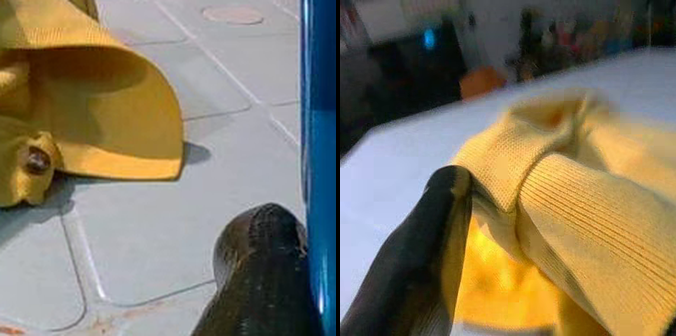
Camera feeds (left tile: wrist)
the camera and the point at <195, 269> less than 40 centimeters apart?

Yes.

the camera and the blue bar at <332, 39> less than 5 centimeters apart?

No.

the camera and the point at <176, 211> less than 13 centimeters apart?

No.

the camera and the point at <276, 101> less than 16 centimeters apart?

No.

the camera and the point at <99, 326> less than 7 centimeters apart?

No.

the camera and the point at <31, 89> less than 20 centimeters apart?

No.

